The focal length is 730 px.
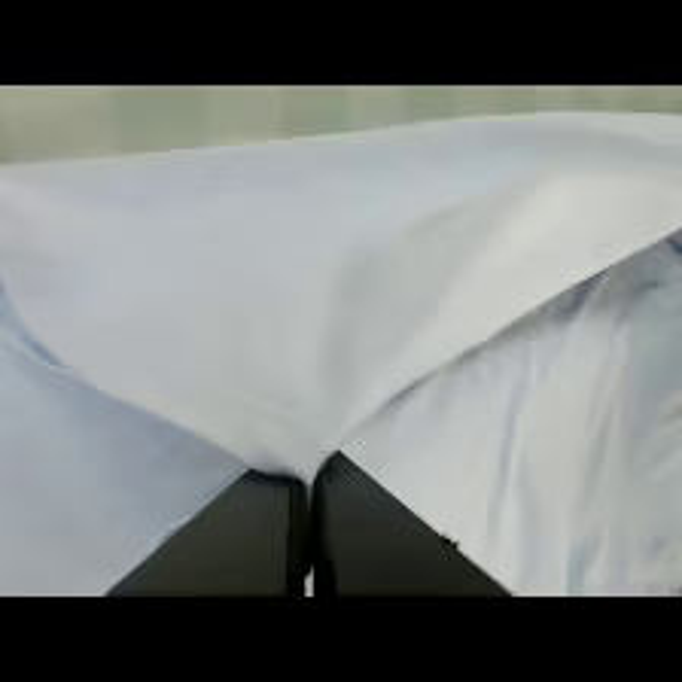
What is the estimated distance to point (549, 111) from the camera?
43.7 centimetres

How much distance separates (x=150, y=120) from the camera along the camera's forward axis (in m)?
0.271

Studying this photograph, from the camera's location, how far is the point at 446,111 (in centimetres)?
37.8

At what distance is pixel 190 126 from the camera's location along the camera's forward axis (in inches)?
11.12

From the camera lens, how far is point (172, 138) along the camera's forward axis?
278mm

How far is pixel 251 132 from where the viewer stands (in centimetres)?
30.2

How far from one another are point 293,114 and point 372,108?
1.91 inches

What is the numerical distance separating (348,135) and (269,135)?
0.043 meters

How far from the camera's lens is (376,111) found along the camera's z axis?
0.345 m

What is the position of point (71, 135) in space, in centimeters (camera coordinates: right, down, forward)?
(-8.5, -7.5, 25.3)

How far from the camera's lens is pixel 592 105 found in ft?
1.535

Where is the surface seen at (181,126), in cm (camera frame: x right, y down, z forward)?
(-5.2, -8.7, 28.0)

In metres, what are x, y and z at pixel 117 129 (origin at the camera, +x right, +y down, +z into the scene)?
(-0.072, -0.081, 0.264)

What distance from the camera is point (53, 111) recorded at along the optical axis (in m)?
0.248
